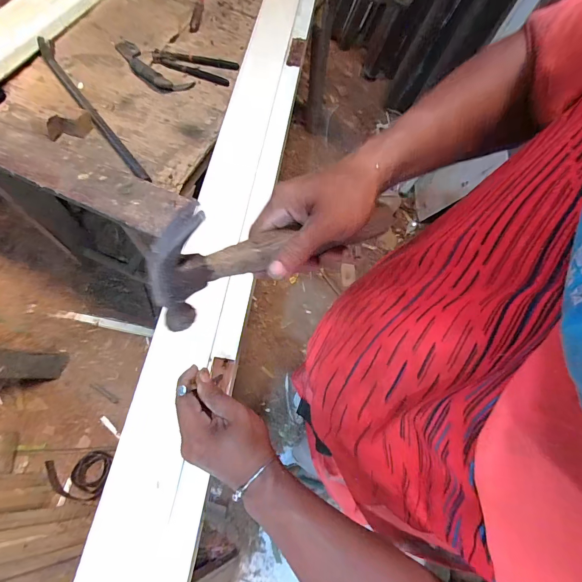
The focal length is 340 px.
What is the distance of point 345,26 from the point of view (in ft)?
4.819

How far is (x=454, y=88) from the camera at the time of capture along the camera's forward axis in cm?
30.9

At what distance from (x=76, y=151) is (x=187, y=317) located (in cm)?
62.2

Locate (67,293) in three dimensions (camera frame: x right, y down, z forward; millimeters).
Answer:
(-814, 9, 1224)

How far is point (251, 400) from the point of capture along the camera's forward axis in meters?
1.255

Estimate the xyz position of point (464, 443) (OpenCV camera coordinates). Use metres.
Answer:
(0.097, 0.085, 0.187)

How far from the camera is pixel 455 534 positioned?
20.9 centimetres

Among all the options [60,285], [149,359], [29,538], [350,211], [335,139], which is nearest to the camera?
[350,211]

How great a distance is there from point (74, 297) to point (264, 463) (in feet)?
3.874

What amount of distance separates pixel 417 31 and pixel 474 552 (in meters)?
1.889

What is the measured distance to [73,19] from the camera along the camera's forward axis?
0.906 metres

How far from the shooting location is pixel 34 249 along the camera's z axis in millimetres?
1246

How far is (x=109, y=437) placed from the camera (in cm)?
112.4

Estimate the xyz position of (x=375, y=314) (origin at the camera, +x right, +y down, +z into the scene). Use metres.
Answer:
(0.076, 0.021, 0.302)

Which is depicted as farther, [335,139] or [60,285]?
[335,139]

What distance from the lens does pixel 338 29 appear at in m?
1.472

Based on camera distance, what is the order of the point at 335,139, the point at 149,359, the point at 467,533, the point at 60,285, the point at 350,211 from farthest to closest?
the point at 335,139
the point at 60,285
the point at 149,359
the point at 350,211
the point at 467,533

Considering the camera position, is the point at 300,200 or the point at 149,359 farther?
the point at 149,359

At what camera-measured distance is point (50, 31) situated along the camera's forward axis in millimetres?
891

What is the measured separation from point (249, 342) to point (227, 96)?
2.663 ft

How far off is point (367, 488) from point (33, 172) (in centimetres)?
80.4

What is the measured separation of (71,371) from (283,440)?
2.536 ft
